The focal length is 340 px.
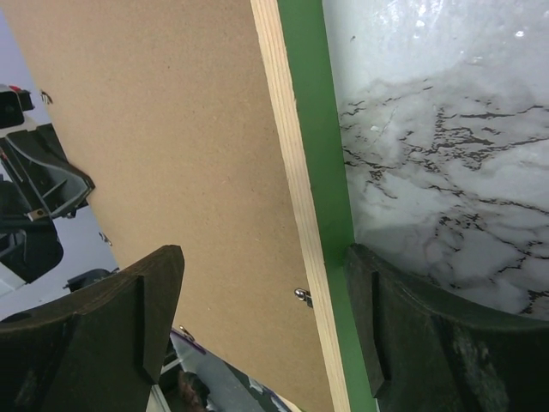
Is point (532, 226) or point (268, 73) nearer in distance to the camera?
point (532, 226)

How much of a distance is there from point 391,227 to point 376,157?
2.9 centimetres

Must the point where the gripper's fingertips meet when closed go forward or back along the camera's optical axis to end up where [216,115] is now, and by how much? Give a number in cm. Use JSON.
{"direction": "forward", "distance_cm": 2.7}

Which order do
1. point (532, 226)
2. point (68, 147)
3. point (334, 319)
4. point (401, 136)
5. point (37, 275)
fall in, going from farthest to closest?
1. point (37, 275)
2. point (68, 147)
3. point (334, 319)
4. point (401, 136)
5. point (532, 226)

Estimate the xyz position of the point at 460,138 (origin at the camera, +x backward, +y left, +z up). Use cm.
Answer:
(-9.9, -5.4, 2.1)

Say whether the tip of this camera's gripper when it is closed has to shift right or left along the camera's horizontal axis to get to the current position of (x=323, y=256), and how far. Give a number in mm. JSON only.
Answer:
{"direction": "right", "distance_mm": 27}

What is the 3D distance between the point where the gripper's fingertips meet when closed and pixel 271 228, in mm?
37

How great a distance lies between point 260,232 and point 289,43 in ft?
0.347

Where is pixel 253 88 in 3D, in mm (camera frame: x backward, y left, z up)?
(-150, 10, 53)

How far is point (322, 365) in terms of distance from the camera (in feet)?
0.693

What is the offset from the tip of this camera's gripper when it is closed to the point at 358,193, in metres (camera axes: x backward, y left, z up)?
(0.008, -0.040, 0.026)

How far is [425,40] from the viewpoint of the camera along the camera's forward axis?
0.315 feet

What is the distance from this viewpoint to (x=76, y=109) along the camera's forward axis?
0.298 meters

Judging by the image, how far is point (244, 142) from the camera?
6.70 inches

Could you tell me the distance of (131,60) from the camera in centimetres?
20.8

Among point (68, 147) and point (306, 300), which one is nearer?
point (306, 300)

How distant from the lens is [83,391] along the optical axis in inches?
2.89

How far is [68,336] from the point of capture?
67mm

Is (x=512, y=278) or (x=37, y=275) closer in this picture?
(x=512, y=278)

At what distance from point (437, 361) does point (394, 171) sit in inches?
2.86

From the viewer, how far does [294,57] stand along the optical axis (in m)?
0.120

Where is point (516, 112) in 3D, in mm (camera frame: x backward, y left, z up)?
(-85, -61, 24)

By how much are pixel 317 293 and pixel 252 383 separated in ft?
0.978

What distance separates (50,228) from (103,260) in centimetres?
43.7

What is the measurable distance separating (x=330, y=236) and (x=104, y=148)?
0.771ft

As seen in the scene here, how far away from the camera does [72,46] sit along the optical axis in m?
0.251

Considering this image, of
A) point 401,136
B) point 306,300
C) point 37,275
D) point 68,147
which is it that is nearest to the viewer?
point 401,136
